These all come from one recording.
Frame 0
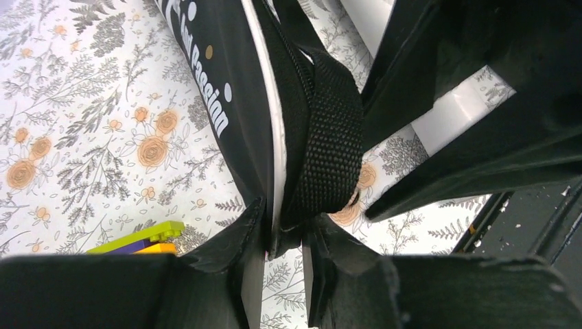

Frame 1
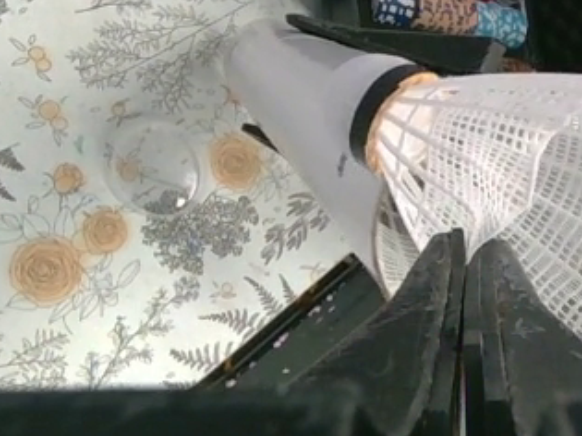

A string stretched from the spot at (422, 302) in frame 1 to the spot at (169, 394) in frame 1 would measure 0.07 metres.
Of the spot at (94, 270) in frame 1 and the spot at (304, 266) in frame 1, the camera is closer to the spot at (94, 270) in frame 1.
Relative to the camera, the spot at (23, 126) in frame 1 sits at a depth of 0.53 metres.
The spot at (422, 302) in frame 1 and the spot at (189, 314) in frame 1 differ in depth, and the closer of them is the spot at (422, 302) in frame 1.
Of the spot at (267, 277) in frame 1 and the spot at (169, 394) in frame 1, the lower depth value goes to the spot at (169, 394) in frame 1.
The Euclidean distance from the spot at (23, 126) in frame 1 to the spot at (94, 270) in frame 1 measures 0.10 metres.
